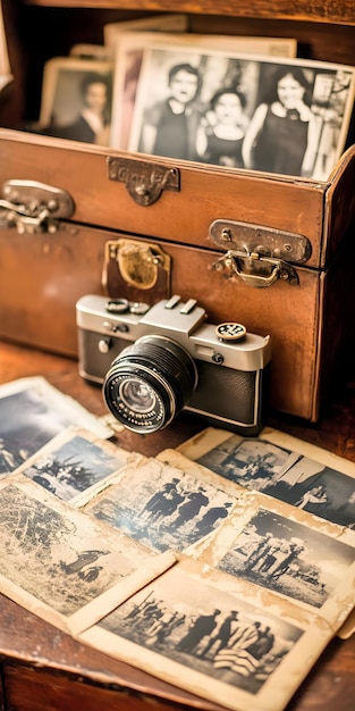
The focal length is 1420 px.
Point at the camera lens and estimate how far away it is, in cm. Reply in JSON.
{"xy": [150, 383], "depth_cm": 96.5}
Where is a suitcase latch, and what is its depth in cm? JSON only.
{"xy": [259, 252], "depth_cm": 96.8}
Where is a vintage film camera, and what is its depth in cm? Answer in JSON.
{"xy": [171, 364], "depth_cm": 96.7}
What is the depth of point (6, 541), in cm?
92.7
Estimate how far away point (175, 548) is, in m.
0.918
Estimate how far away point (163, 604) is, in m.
0.877
